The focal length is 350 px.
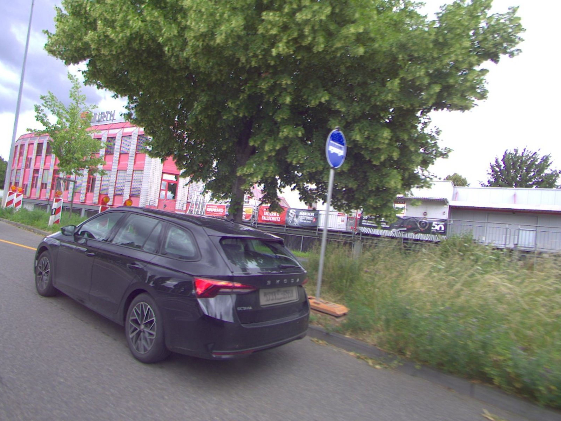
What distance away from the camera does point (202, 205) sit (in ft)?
77.8

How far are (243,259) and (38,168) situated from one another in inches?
1632

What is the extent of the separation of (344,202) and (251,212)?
42.9 ft

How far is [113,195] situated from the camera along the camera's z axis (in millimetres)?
28308

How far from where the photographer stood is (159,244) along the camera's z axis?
137 inches

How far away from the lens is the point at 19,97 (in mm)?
17399

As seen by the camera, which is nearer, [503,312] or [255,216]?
[503,312]

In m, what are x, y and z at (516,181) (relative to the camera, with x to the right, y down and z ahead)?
(31.71, -3.78, 47.90)

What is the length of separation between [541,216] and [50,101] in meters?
38.9

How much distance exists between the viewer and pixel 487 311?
13.8ft

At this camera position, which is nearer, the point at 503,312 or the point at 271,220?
the point at 503,312

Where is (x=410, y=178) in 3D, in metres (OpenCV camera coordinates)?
(2.62, -0.62, 7.13)

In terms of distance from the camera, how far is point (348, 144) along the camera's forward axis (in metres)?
6.24

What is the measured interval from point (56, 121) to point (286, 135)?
12024mm

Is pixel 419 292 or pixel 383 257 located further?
pixel 383 257

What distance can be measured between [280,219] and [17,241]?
12.7 metres

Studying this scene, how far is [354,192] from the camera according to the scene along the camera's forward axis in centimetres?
799

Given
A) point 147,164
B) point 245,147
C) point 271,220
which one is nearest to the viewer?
point 245,147

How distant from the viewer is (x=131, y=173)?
90.3 feet

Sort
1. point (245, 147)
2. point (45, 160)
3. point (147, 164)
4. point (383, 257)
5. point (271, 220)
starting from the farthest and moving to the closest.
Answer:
point (45, 160) → point (147, 164) → point (271, 220) → point (245, 147) → point (383, 257)

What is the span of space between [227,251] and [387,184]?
4.31 m

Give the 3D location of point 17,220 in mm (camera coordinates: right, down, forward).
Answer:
(-10977, 410, 14035)

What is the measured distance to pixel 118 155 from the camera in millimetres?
28655
